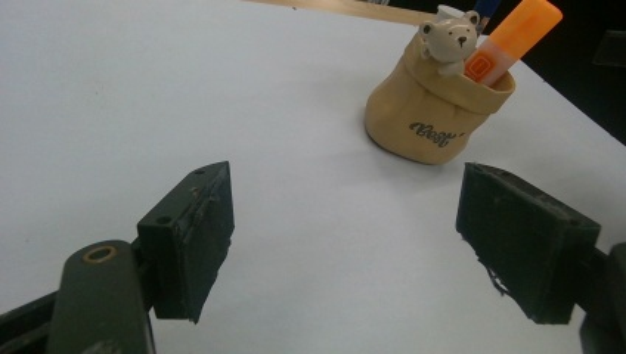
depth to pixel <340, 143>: 24 cm.
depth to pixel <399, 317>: 17 cm.
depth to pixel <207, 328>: 14 cm.
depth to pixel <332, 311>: 16 cm.
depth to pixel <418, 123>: 23 cm.
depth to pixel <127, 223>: 15 cm.
